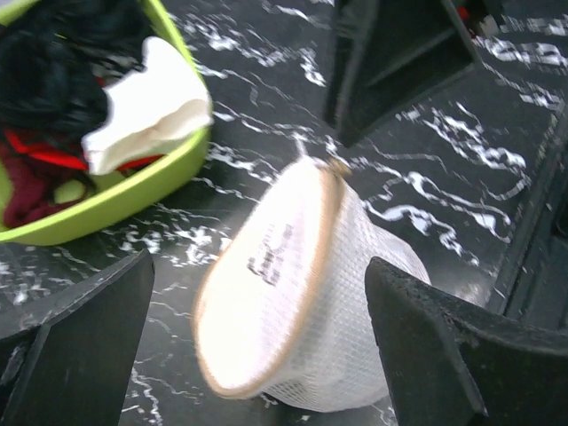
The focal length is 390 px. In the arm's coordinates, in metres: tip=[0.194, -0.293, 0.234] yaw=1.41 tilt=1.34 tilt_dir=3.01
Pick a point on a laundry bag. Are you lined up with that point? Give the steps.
Laundry bag: at (283, 332)
Spot straight below the gripper: (273, 306)
Error right in the picture ~ 0.005 m
Error up in the picture ~ -0.014 m
Picture right, in the arm's axes = (cos(yaw), sin(yaw)) = (cos(1.41), sin(1.41)) = (0.160, 0.987)
Picture up, in the arm's axes = (-sin(yaw), cos(yaw)) = (-0.987, 0.160)
Move = error right * picture right + error up * picture up = 0.005 * (0.160, 0.987) + (-0.014) * (-0.987, 0.160) = (0.015, 0.003) m
Target = tip + move = (0.194, -0.293) + (0.015, 0.003) = (0.209, -0.290) m
Length of the move = sqrt(0.015**2 + 0.003**2) = 0.015 m
Lined up (within 0.02 m)? 0.015 < 0.02, so yes
